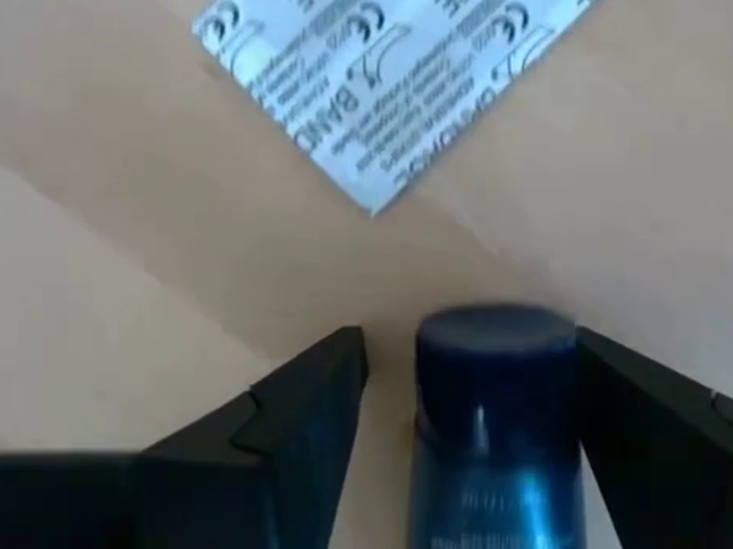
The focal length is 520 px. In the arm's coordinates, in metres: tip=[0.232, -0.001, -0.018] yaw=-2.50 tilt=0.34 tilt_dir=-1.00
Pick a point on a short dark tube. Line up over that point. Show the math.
Short dark tube: pixel (494, 415)
Where the gripper would land: (469, 349)
Offset right in the image: about 0.002 m
Offset up in the image: about -0.007 m
Image right, in the arm's axes = (cos(yaw), sin(yaw)) = (cos(-2.50), sin(-2.50)) = (-0.801, -0.598)
Image up, in the arm's axes = (-sin(yaw), cos(yaw)) = (0.598, -0.801)
Move = offset right * image right + offset up * image up = 0.002 * (-0.801, -0.598) + (-0.007) * (0.598, -0.801) = (-0.006, 0.004) m
Target = tip + move = (0.232, -0.001) + (-0.006, 0.004) = (0.226, 0.003) m
Distance to move = sqrt((-0.006)^2 + 0.004^2) = 0.007 m
Lined up before the move (within 0.02 m)? 0.007 < 0.02, so yes
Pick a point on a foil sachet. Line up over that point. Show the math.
Foil sachet: pixel (383, 83)
Where the gripper would land: (469, 349)
Offset right in the image: about -0.017 m
Offset up in the image: about 0.055 m
Image right, in the arm's axes = (cos(yaw), sin(yaw)) = (cos(-2.50), sin(-2.50)) = (-0.801, -0.598)
Image up, in the arm's axes = (-sin(yaw), cos(yaw)) = (0.598, -0.801)
Move = offset right * image right + offset up * image up = -0.017 * (-0.801, -0.598) + 0.055 * (0.598, -0.801) = (0.047, -0.034) m
Target = tip + move = (0.232, -0.001) + (0.047, -0.034) = (0.279, -0.035) m
Distance to move = sqrt(0.047^2 + (-0.034)^2) = 0.058 m
Lined up before the move (within 0.02 m)? 0.058 >= 0.02, so no
